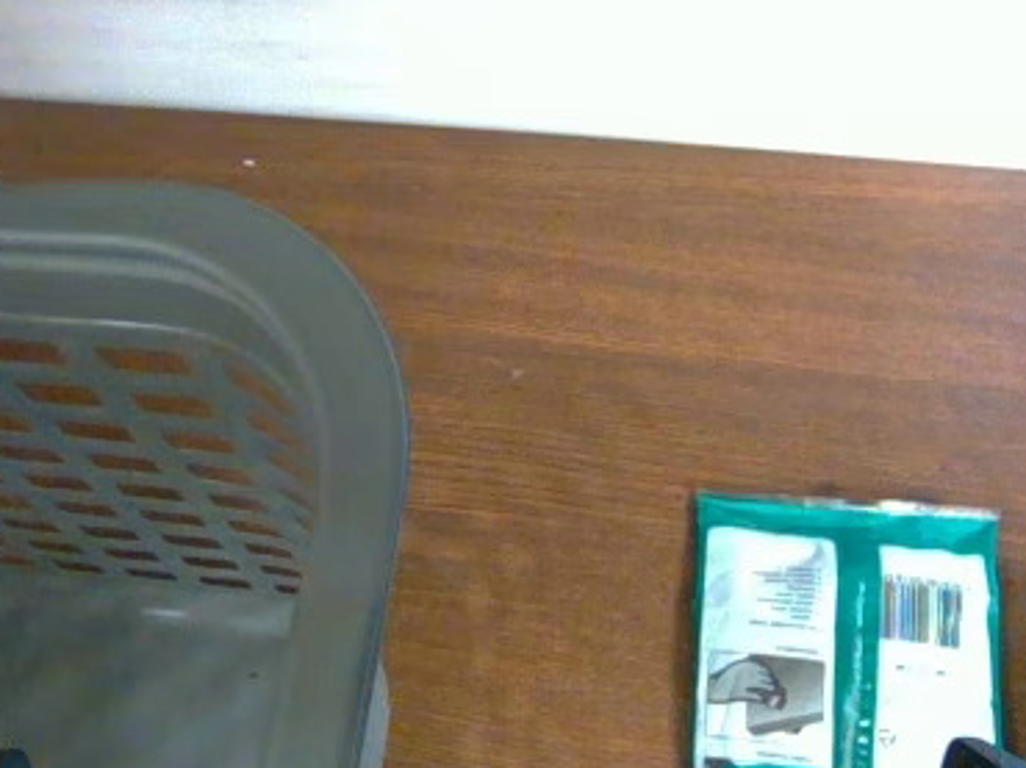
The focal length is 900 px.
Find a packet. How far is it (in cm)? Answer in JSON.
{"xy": [844, 597], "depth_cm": 42.3}
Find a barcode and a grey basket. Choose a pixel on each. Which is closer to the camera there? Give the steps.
Barcode: pixel (924, 603), depth ≈ 41.7 cm
Grey basket: pixel (6, 436), depth ≈ 29.2 cm
Comparison: 29.2 < 41.7
Closer to the camera: grey basket
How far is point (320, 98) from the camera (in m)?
0.570
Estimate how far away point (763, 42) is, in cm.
48.3
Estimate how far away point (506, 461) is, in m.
0.481
